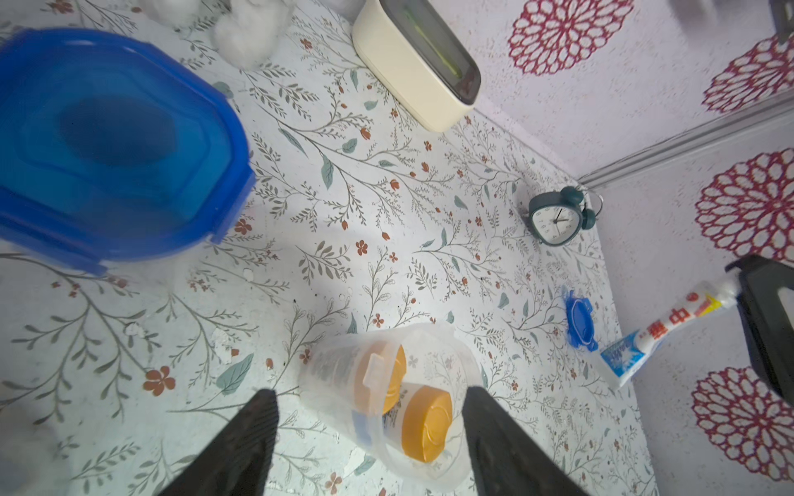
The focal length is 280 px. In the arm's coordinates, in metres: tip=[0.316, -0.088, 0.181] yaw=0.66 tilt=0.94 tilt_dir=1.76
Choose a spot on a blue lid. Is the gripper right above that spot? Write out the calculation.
Blue lid: at (95, 78)
Spot straight below the gripper: (269, 371)
Error right in the picture: about -0.107 m
Error up in the picture: about 0.112 m
Picture right, in the arm's axes = (cos(yaw), sin(yaw)) = (cos(0.66), sin(0.66)) = (0.790, 0.613)
Picture up, in the arm's axes = (-sin(yaw), cos(yaw)) = (-0.613, 0.790)
Move = error right * picture right + error up * picture up = -0.107 * (0.790, 0.613) + 0.112 * (-0.613, 0.790) = (-0.153, 0.023) m
New position = tip + move = (0.316, -0.088) + (-0.153, 0.023) = (0.163, -0.065) m
Distance to move = sqrt((-0.153)^2 + 0.023^2) = 0.155 m
Lined up (within 0.02 m)? 0.155 >= 0.02, so no
